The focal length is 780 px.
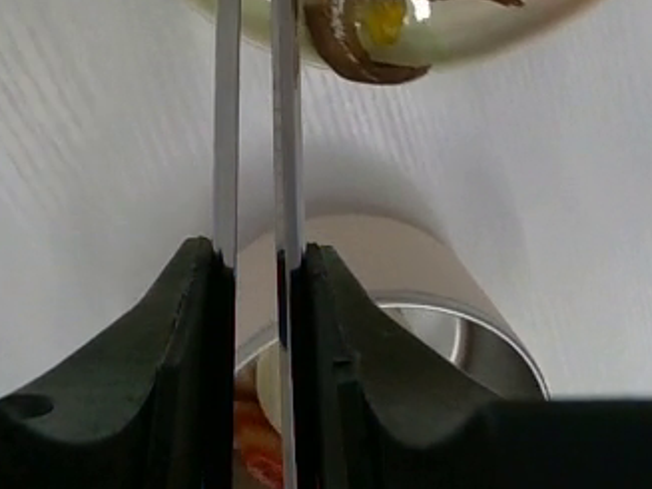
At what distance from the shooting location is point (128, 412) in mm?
69

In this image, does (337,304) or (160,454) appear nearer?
(160,454)

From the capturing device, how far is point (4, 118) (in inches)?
9.29

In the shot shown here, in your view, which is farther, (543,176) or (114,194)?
(543,176)

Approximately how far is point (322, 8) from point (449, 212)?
0.311 feet

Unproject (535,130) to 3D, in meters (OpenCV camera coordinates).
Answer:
(0.073, -0.040, 0.274)

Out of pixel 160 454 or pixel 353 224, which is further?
pixel 353 224

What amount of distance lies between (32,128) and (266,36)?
8.0cm

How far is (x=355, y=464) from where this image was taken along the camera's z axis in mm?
74

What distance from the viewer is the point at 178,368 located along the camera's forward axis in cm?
8.7

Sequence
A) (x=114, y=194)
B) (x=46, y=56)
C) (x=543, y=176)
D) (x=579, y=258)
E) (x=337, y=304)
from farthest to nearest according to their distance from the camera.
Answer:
(x=579, y=258)
(x=543, y=176)
(x=114, y=194)
(x=46, y=56)
(x=337, y=304)

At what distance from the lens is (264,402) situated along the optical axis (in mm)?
279

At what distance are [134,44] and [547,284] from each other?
179 mm

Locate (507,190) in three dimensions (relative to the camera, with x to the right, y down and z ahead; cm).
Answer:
(6.5, -2.0, 28.3)

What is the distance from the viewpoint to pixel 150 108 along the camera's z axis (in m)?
0.244

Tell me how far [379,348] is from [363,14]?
0.503 ft

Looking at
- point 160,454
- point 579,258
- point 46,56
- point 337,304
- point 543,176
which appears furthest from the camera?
point 579,258

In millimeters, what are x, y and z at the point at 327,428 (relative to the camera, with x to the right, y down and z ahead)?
(0, 23, 100)

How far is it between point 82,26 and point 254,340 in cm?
10.7

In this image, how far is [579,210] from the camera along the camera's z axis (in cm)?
29.4

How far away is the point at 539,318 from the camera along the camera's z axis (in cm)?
31.4

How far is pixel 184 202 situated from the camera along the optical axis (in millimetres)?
261

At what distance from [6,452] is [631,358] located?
329 mm
